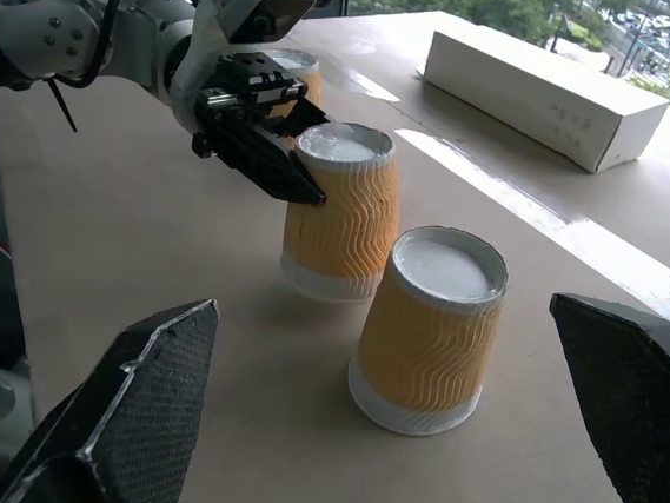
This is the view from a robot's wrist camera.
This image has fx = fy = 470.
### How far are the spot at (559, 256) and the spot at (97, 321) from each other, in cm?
32.8

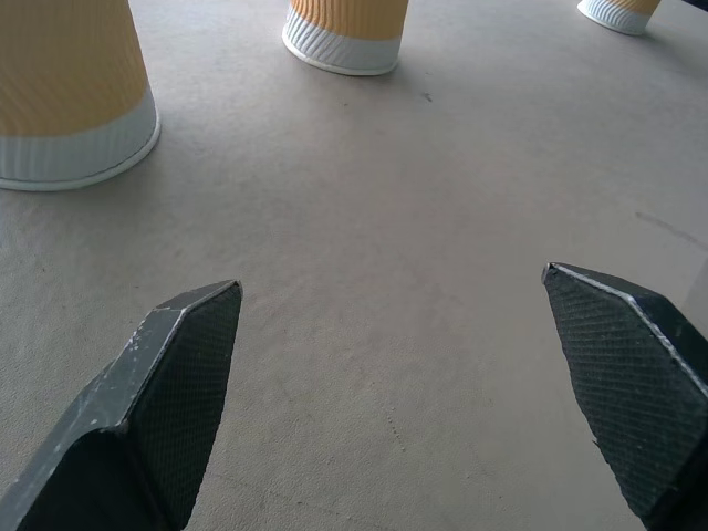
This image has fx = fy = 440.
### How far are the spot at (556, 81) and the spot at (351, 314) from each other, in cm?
25.8

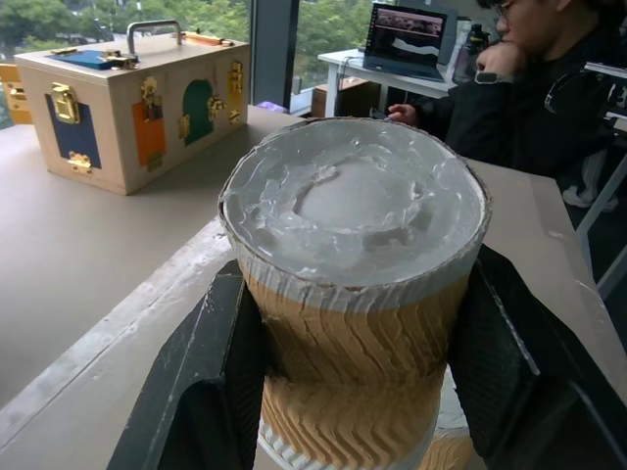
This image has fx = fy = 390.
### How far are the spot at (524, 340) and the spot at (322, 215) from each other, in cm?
4.0

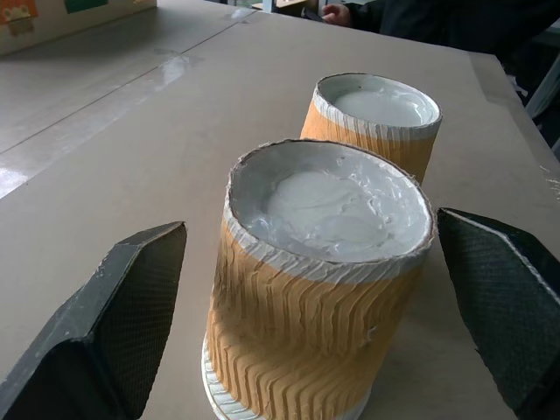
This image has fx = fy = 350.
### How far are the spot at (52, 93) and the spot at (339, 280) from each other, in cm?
31.8

